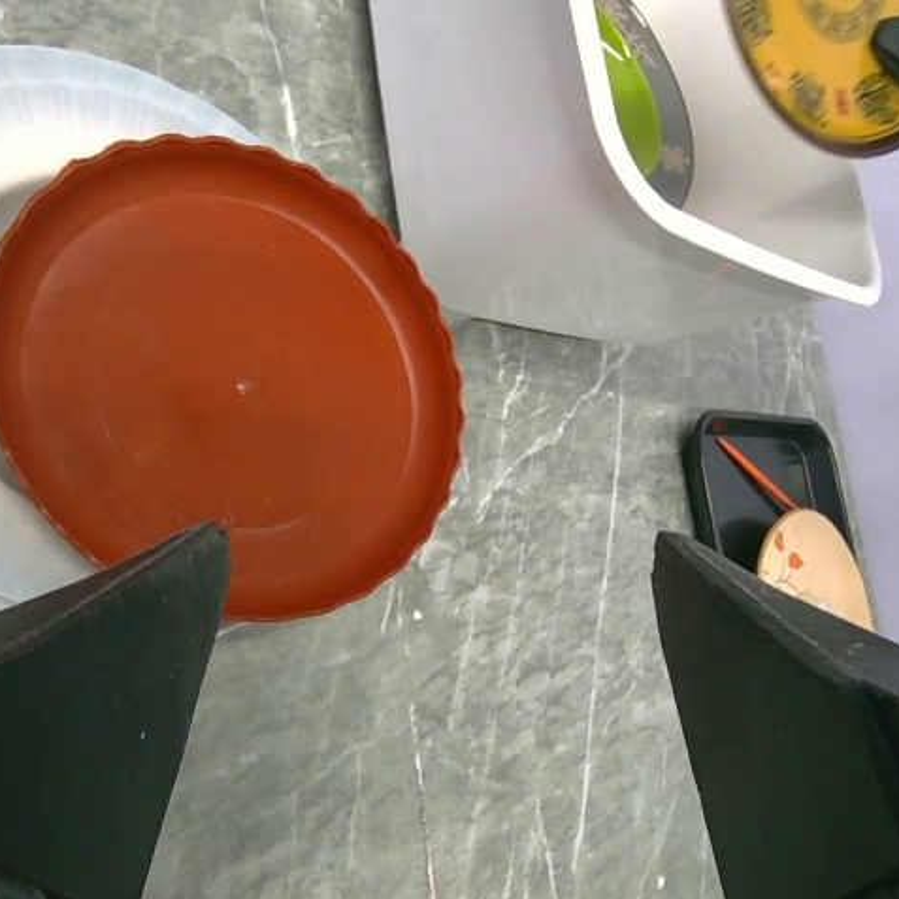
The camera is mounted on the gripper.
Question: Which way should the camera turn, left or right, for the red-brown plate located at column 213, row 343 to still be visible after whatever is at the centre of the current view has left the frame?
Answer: Left.

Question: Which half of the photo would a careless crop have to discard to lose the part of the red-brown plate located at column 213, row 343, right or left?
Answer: Left.

